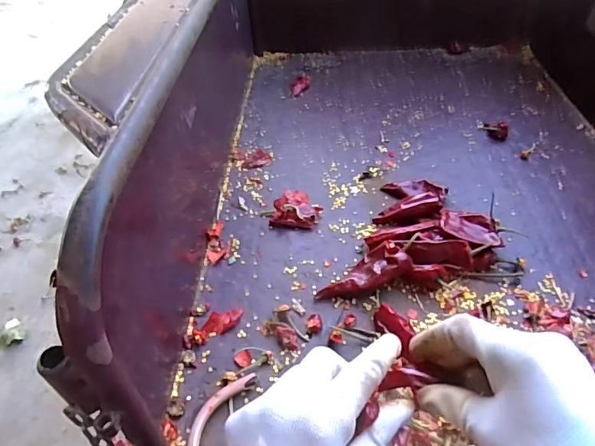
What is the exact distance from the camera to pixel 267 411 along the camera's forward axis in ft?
0.797

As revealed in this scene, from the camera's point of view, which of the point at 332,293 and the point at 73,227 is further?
the point at 332,293

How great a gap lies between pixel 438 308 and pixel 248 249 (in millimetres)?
216

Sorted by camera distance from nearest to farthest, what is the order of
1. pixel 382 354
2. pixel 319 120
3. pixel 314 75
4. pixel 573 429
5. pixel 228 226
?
pixel 573 429, pixel 382 354, pixel 228 226, pixel 319 120, pixel 314 75

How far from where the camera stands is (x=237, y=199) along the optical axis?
0.566 metres

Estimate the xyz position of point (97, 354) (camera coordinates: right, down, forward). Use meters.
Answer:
(-0.104, 0.068, 0.229)

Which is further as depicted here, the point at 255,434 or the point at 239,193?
the point at 239,193

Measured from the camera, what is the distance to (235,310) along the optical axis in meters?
0.441

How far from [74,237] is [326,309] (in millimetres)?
272

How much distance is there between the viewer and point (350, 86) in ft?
2.524

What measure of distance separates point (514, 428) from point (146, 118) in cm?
28.8

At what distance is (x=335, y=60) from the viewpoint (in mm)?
842

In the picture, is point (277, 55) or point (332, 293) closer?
point (332, 293)

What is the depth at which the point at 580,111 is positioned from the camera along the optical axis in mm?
678

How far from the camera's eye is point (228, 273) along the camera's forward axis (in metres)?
0.481

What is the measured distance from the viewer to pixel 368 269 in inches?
17.84

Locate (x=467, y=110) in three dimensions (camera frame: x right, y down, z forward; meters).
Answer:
(0.270, -0.179, 0.698)

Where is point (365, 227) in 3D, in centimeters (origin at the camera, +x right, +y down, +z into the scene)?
(8.0, 0.6, 52.0)

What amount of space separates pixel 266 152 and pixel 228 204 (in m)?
0.116

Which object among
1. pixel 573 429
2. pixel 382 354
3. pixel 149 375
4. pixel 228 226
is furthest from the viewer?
pixel 228 226

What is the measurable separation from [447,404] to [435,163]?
15.46 inches

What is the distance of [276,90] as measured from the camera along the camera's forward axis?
774 mm

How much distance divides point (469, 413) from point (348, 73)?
2.181 feet
